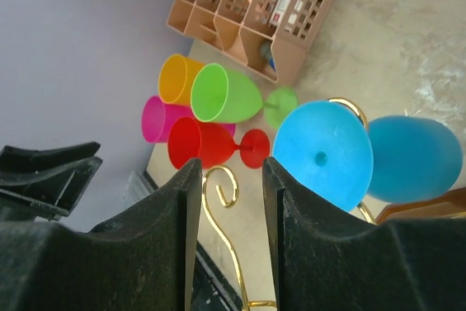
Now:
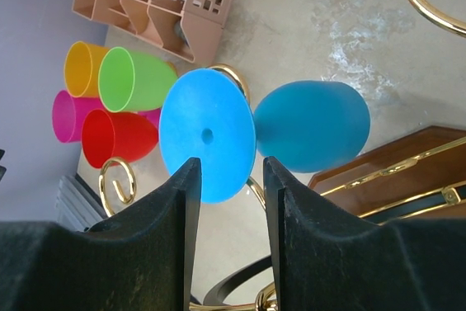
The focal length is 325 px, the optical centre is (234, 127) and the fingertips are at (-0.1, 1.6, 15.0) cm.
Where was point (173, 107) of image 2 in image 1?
[291, 130]
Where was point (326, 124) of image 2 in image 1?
[422, 160]
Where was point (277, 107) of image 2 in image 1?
[377, 139]
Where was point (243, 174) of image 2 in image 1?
[356, 198]
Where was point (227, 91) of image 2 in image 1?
[347, 122]
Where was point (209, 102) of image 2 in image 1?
[327, 129]
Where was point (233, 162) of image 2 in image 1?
[346, 185]
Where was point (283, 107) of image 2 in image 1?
[382, 140]
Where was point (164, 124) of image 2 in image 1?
[279, 143]
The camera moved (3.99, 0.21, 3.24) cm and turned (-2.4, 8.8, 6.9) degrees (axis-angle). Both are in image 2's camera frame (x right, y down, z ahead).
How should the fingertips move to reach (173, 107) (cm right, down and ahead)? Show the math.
Match in image 1: (291, 130)
Lens distortion: small
With the camera's turn undone = (291, 130) rotated by (2.4, -8.8, -6.9) degrees = (240, 113)
Shift in x = 240 - 173 = 67 px
Pixels from centre = 240 - 234 = 6 px
Depth = (focal length × move right - pixels from centre × move ahead) / shift = (325 × 3.99 - 6 × 3.24) / 67 = (1296.75 - 19.44) / 67 = 1277.31 / 67 = 19.1 cm
Right of the camera = (x - centre x) × depth / focal length = (173 - 234) × 19.1 / 325 = -3.6 cm
Down from the camera = (y - centre y) × depth / focal length = (107 - 127) × 19.1 / 325 = -1.2 cm
From the fingertips = (right, down, depth) - fingertips = (-3.6, -1.2, 19.1) - (-0.1, 1.6, 15.0) = (-3.5, -2.8, 4.1) cm
If I closed now, would that point be between the fingertips? no
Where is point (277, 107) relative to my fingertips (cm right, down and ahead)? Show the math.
Match in image 1: (377, 139)
Lens distortion: small
With the camera's turn undone = (377, 139) rotated by (2.4, -8.8, -6.9) degrees = (320, 112)
Shift in x = 320 - 277 = 43 px
Pixels from centre = 320 - 234 = 86 px
Depth = (focal length × move right - pixels from centre × move ahead) / shift = (325 × 3.99 - 86 × 3.24) / 43 = (1296.75 - 278.64) / 43 = 1018.11 / 43 = 23.7 cm
Right of the camera = (x - centre x) × depth / focal length = (277 - 234) × 23.7 / 325 = 3.1 cm
Down from the camera = (y - centre y) × depth / focal length = (107 - 127) × 23.7 / 325 = -1.5 cm
From the fingertips = (right, down, depth) - fingertips = (3.1, -1.5, 23.7) - (-0.1, 1.6, 15.0) = (3.2, -3.1, 8.7) cm
If I closed now, would that point be between the fingertips? no
